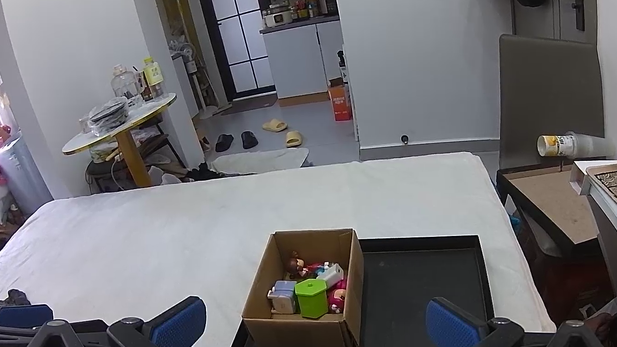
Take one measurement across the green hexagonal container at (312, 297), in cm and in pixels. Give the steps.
True size ≈ 4.6 cm
Edge pixels: (298, 302), (327, 295)
Size in the image = √((327 - 298)² + (302 - 295)²) = 30 px
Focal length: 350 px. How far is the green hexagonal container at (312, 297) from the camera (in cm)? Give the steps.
Depth = focal length · true size / size in the image = 350 · 4.6 / 30 = 53.7 cm
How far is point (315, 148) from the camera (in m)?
2.132
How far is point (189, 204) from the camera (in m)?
0.961
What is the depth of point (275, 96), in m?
3.182
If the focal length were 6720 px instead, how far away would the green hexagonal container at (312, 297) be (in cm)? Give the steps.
Depth = focal length · true size / size in the image = 6720 · 4.6 / 30 = 1030.4 cm
